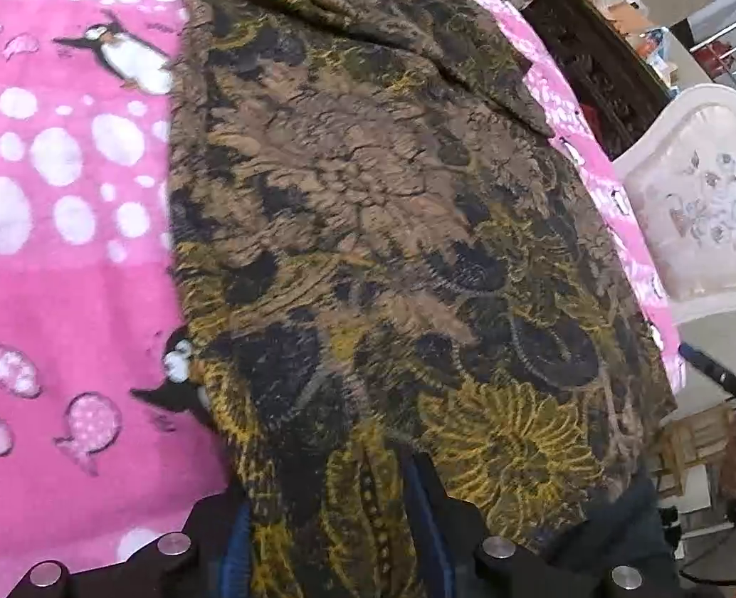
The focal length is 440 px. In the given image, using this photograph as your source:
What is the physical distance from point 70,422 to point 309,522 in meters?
0.07

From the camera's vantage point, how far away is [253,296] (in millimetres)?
128

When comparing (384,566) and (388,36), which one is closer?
(384,566)

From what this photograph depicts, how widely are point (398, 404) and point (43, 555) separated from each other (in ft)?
0.38

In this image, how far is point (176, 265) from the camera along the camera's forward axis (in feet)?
0.38

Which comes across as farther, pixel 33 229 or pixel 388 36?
pixel 388 36

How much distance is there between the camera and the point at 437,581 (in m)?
0.07

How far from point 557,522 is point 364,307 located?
131 millimetres

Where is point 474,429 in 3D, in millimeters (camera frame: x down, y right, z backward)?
(50, 42, -163)

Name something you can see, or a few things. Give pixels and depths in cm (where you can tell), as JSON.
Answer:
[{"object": "white cushioned chair", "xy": [725, 229]}, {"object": "brown-and-gold patterned garment", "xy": [376, 236], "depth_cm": 18.0}]

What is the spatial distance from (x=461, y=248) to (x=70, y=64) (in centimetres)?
19.3

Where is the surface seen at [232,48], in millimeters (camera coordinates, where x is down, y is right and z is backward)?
(-121, -60, -176)

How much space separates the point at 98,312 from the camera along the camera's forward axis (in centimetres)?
9.4

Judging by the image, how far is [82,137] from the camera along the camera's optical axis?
11.0 centimetres

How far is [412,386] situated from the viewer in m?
0.15

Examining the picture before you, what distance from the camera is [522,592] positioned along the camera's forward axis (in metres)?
0.06

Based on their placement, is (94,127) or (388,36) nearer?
(94,127)

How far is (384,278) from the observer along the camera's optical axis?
0.562 ft
